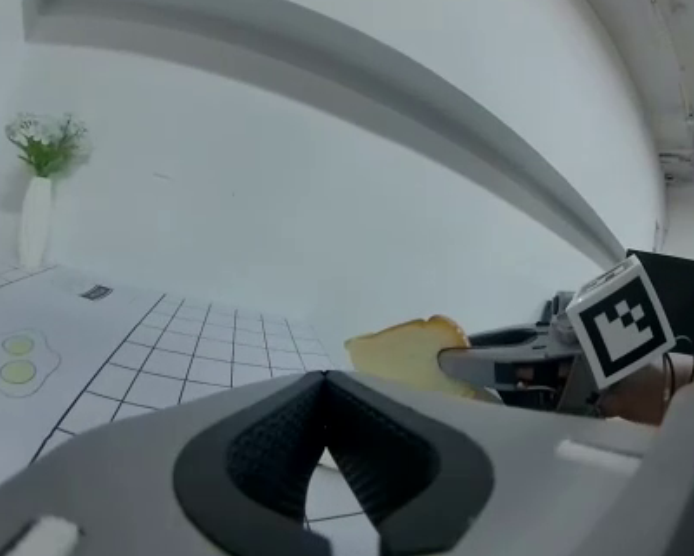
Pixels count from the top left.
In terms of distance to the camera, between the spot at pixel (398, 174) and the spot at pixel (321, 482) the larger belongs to the spot at pixel (398, 174).
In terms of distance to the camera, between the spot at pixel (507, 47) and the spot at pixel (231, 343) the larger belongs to the spot at pixel (507, 47).
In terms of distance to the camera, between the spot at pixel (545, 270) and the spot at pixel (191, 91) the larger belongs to the spot at pixel (545, 270).
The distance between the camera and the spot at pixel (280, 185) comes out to 56.3 centimetres.
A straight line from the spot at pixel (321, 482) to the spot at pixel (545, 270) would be 122.7 centimetres long.
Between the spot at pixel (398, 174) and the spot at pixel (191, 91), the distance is 54.5 centimetres.
